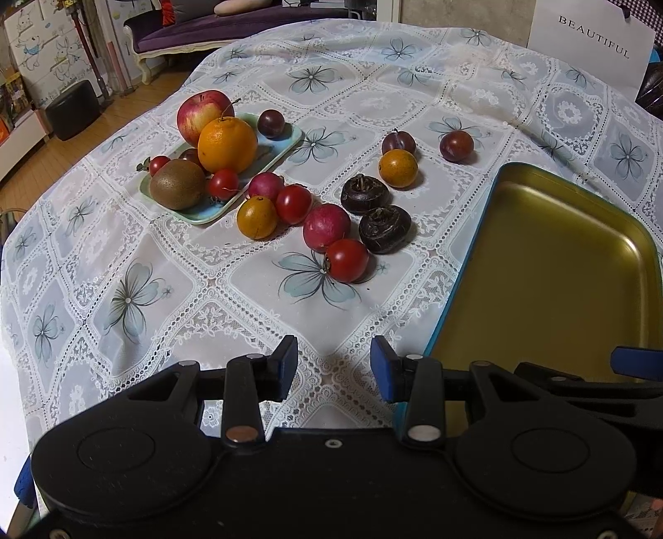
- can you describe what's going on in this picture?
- a black two-fingered gripper is reaching over a table covered with a floral, lacy-patterned cloth. there's a small plate of fruit, a loose group of fruits and vegetables beside it, and a gold-coloured tray on the right. a purple sofa and a wooden floor are visible in the background.
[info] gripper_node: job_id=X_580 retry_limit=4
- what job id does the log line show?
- the job id is X_580.
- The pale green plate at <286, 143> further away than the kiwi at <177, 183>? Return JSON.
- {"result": true}
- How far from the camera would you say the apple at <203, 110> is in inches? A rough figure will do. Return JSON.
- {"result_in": 12}
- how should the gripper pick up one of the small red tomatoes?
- close the fingers slowly around its middle with light force so the skin doesn't split.
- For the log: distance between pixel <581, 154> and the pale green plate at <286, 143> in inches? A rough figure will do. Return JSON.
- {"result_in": 18}
